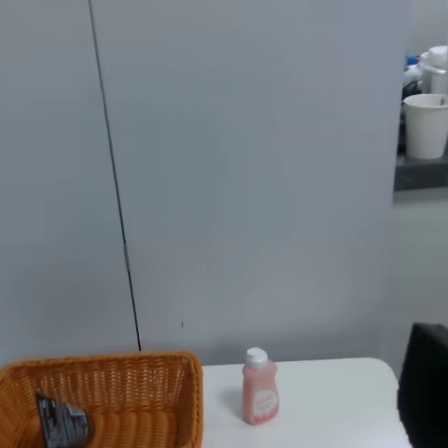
Prompt: If you counted objects on each side of the photo's vertical midline, which side's count, right or left, would leave out the basket at <141, 397>?
a: left
b: right
Response: b

Prompt: Which side, right or left, should the arm veer to avoid clipping the basket at <141, 397>?
a: right
b: left
Response: a

